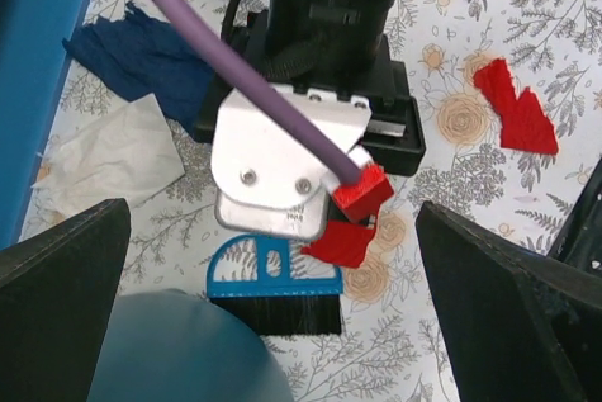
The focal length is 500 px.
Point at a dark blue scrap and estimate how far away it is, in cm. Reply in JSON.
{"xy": [137, 53], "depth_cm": 40.1}
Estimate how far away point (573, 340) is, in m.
0.072
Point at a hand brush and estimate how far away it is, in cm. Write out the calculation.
Location: (278, 303)
Edges: (207, 285), (342, 285)
Size in the image = 342 - 207 = 135 px
Real size: about 10.7 cm
Distance = focal length * real size / size in the image = 500 * 10.7 / 135 = 39.6 cm
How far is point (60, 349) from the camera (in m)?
0.103
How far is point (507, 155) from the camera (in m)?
0.391
